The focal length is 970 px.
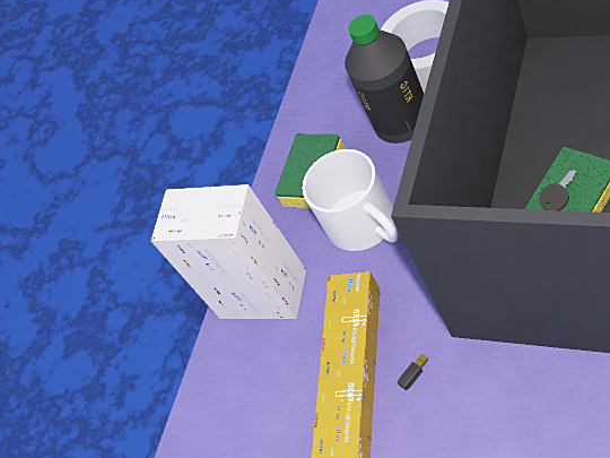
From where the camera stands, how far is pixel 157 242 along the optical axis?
941 mm

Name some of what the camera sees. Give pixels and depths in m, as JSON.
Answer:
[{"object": "plug", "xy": [412, 372], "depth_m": 0.940}, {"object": "box", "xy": [347, 377], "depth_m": 0.931}, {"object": "key", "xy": [556, 193], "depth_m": 0.960}]

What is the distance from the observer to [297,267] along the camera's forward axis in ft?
3.415

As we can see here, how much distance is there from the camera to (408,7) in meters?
1.162

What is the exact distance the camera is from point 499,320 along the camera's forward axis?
35.33 inches

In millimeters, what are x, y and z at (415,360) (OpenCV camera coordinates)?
(109, 130, 958)

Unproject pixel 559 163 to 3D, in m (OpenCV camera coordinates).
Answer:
(0.260, -0.067, 0.988)

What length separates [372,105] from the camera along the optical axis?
42.08 inches

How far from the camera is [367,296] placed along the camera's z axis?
0.972m

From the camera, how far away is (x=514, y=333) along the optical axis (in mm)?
911

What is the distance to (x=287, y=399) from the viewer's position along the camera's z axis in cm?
98.4
